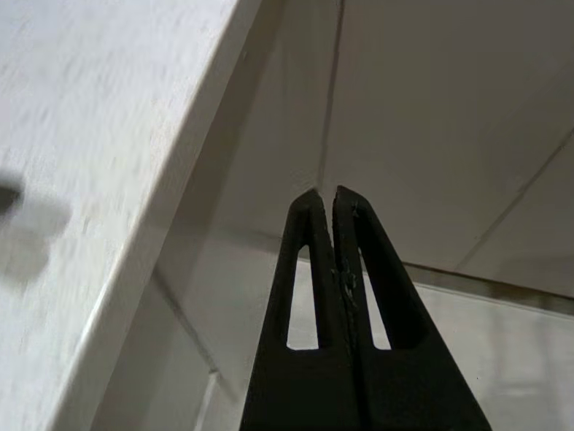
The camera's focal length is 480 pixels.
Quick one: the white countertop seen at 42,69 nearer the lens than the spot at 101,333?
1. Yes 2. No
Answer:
2. No
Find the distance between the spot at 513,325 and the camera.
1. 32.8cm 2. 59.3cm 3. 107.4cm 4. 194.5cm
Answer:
3. 107.4cm
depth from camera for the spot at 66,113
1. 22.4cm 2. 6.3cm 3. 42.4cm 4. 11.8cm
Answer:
1. 22.4cm
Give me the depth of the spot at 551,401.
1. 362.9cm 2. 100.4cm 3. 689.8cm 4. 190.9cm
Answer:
2. 100.4cm
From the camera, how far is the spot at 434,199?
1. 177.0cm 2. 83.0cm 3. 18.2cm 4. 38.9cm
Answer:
2. 83.0cm
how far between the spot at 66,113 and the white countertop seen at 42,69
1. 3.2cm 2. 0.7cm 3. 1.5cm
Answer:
1. 3.2cm
